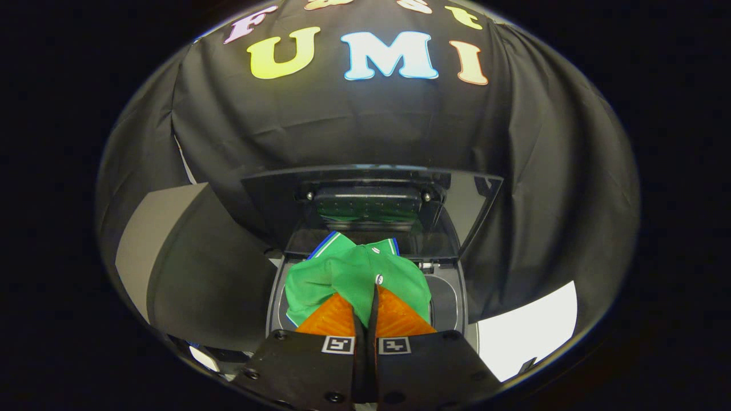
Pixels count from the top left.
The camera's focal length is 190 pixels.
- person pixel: person not visible
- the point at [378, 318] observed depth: 9.1 centimetres
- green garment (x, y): [352, 274]
